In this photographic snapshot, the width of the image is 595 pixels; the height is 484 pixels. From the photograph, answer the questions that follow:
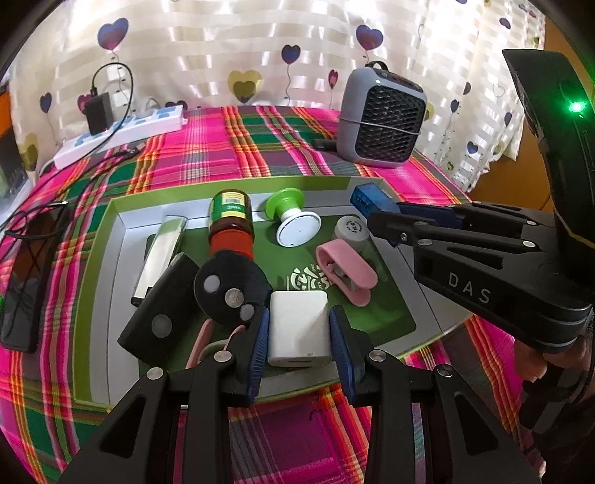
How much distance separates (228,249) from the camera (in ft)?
0.41

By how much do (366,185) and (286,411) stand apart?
16.2 cm

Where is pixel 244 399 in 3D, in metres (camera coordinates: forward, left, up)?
(0.063, 0.017, -0.048)

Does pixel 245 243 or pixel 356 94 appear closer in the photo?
pixel 245 243

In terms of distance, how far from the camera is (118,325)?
110 millimetres

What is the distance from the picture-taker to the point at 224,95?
1.168 feet

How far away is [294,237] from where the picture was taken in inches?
6.40

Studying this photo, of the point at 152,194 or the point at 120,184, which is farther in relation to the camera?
the point at 120,184

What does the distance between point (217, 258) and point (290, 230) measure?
56mm

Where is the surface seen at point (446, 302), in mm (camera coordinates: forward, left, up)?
(161, -127, -41)

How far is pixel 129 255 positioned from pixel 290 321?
134 mm

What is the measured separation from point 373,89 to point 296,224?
0.19 m

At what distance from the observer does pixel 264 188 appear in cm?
17.1

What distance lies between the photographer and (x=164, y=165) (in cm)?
22.0

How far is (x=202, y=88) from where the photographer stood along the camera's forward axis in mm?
326

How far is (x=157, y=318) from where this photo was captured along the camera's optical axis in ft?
0.32

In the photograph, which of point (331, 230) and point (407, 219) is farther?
point (331, 230)

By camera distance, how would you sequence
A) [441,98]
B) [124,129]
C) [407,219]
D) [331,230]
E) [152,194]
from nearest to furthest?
[407,219] < [152,194] < [331,230] < [124,129] < [441,98]

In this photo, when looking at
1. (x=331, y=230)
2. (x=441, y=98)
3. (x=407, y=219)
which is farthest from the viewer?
(x=441, y=98)

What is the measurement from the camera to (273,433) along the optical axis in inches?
3.72

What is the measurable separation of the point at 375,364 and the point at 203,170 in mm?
233

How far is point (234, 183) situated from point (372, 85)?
18.6 cm

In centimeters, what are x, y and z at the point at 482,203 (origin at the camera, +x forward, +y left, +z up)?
(12.3, -13.5, 3.6)
